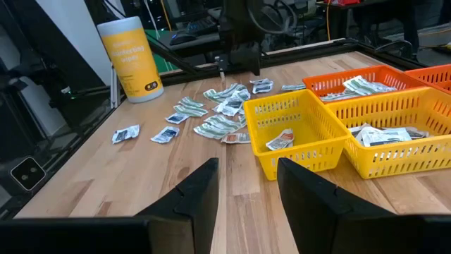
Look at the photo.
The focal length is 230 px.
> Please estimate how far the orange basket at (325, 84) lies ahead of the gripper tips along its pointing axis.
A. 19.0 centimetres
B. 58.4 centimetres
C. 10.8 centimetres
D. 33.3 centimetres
D.
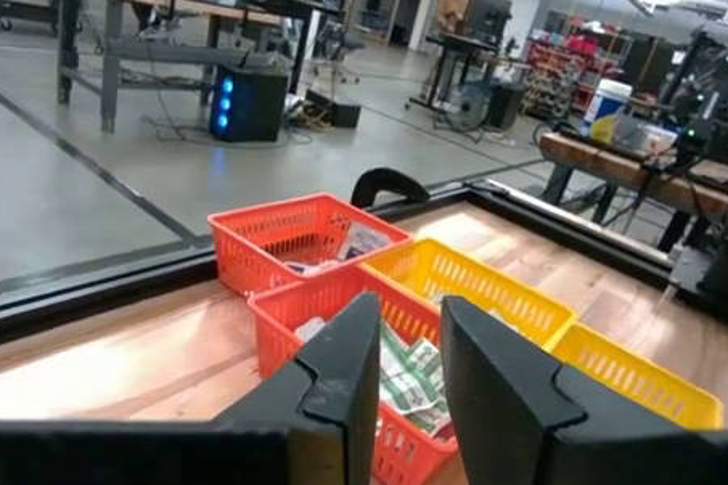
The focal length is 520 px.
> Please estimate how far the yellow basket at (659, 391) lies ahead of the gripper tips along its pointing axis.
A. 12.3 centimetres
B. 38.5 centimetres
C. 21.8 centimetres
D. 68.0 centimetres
C.
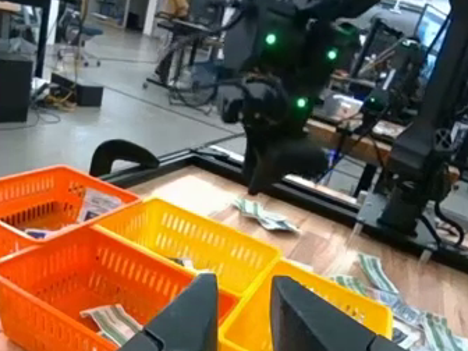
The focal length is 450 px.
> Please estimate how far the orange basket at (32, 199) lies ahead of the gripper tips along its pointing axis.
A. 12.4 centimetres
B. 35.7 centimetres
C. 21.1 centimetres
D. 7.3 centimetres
B.
